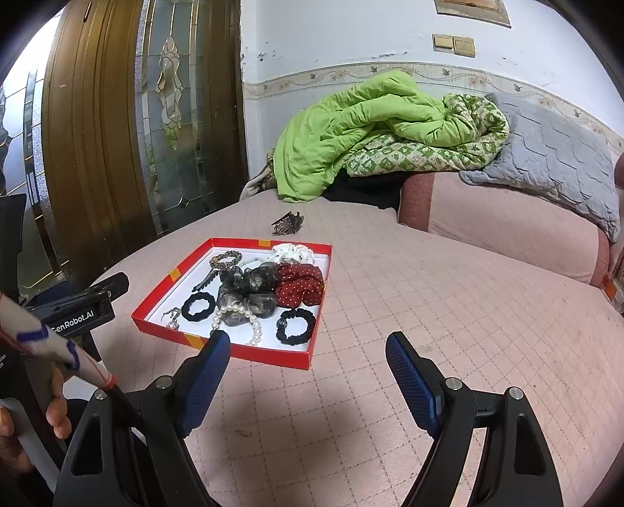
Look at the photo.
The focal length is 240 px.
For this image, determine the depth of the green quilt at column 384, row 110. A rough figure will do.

599 mm.

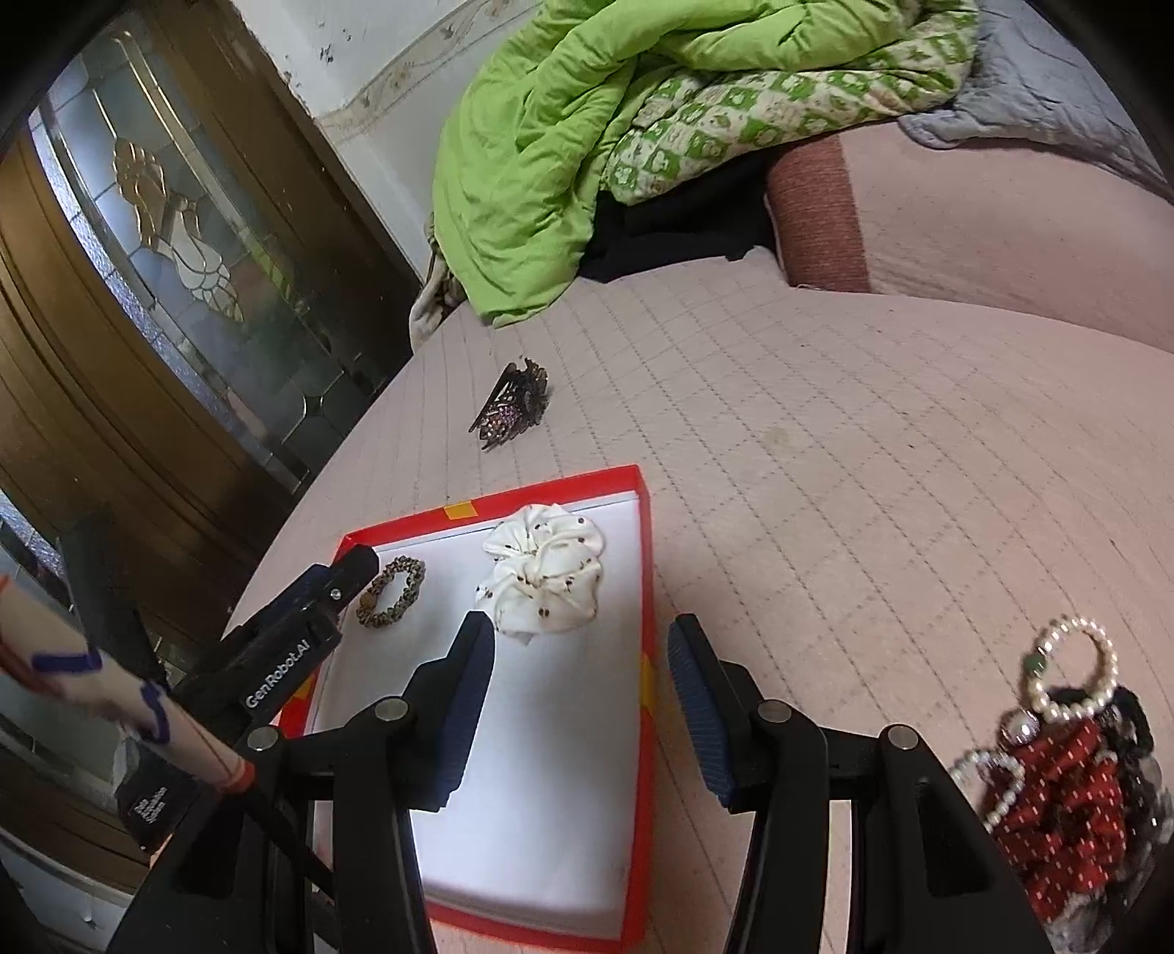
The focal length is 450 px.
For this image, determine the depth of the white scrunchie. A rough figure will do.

234 mm.

